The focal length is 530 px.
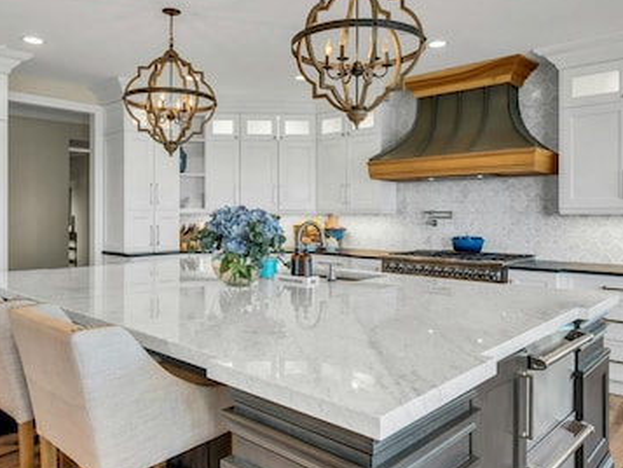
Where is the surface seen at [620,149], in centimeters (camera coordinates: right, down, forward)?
(225, -62, 391)

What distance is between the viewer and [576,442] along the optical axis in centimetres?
195

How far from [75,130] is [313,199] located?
3747 mm

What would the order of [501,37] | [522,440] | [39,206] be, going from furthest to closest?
[39,206] → [501,37] → [522,440]

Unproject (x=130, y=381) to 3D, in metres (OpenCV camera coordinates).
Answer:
(-0.48, 0.39, 1.40)

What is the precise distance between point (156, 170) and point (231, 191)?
2.78 ft

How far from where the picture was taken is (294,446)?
1177 mm

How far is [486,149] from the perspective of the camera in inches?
173

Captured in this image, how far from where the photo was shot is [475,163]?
440cm

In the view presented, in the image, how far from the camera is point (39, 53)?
433cm

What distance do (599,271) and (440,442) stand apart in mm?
3099

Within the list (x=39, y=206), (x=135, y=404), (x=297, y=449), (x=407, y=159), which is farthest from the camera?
(x=39, y=206)

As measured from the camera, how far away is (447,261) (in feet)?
14.7

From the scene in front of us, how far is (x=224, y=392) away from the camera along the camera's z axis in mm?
1640

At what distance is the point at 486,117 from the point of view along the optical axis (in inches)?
182

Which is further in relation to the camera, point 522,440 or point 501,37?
point 501,37

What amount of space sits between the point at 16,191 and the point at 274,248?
5.73 meters

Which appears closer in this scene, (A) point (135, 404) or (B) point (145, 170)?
(A) point (135, 404)

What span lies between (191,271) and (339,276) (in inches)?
35.2

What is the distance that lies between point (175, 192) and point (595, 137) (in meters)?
4.00

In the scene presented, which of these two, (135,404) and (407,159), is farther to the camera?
(407,159)

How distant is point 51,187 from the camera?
7123mm

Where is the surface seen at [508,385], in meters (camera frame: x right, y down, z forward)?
(0.59, 0.45, 1.62)
